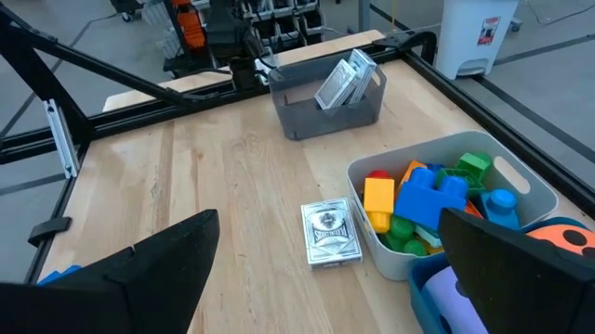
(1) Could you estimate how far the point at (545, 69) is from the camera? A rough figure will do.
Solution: Maybe 2.03 m.
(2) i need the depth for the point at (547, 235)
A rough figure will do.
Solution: 0.28 m or so.
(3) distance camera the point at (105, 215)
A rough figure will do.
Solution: Somewhere near 0.48 m.
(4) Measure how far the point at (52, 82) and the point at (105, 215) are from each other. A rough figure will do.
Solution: 0.28 m or so.
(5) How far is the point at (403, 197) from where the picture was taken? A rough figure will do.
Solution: That's 0.32 m.
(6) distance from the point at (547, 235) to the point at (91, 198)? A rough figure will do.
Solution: 0.64 m or so.
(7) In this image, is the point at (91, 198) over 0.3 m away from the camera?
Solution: Yes.
